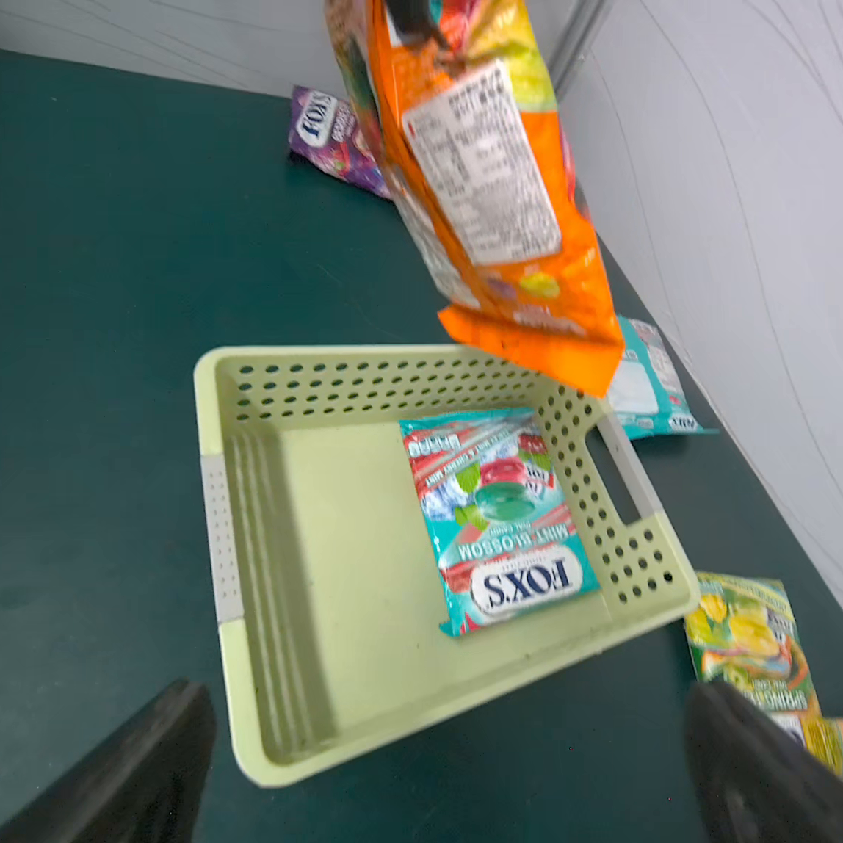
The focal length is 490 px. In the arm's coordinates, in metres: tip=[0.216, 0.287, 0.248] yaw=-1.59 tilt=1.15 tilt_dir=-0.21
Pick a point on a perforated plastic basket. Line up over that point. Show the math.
Perforated plastic basket: at (344, 668)
Where the gripper would land: (293, 777)
Gap right in the image ≈ 0.034 m
Gap up in the image ≈ 0.060 m
Image right, in the arm's axes = (cos(yaw), sin(yaw)) = (cos(-1.59), sin(-1.59)) = (-0.019, -1.000)
Image up, in the arm's axes = (-sin(yaw), cos(yaw)) = (1.000, -0.019)
Move = gap right × image right + gap up × image up = 0.034 × (-0.019, -1.000) + 0.060 × (1.000, -0.019) = (0.059, -0.035) m
Target = tip + move = (0.216, 0.287) + (0.059, -0.035) = (0.275, 0.252) m
Distance to move = √(0.059² + (-0.035)²) = 0.069 m
Lined up already (within 0.02 m)? 0.069 ≥ 0.02, so no
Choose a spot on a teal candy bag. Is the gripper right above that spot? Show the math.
Teal candy bag: at (510, 558)
Where the gripper would land: (293, 777)
Gap right in the image ≈ 0.148 m
Gap up in the image ≈ 0.141 m
Image right, in the arm's axes = (cos(yaw), sin(yaw)) = (cos(-1.59), sin(-1.59)) = (-0.019, -1.000)
Image up, in the arm's axes = (-sin(yaw), cos(yaw)) = (1.000, -0.019)
Move = gap right × image right + gap up × image up = 0.148 × (-0.019, -1.000) + 0.141 × (1.000, -0.019) = (0.138, -0.151) m
Target = tip + move = (0.216, 0.287) + (0.138, -0.151) = (0.354, 0.136) m
Distance to move = √(0.138² + (-0.151)²) = 0.205 m
Lined up (within 0.02 m)? 0.205 ≥ 0.02, so no
